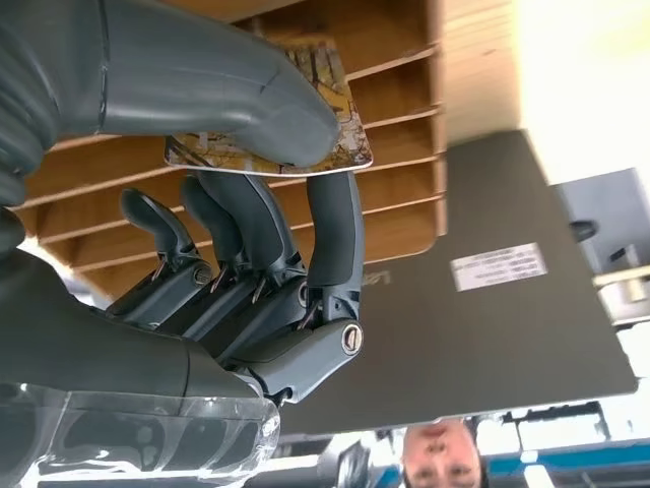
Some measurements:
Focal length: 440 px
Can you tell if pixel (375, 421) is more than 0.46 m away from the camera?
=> No.
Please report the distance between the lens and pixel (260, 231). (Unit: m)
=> 0.151 m.
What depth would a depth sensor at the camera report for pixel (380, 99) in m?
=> 0.187 m.
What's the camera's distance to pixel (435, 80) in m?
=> 0.171 m.
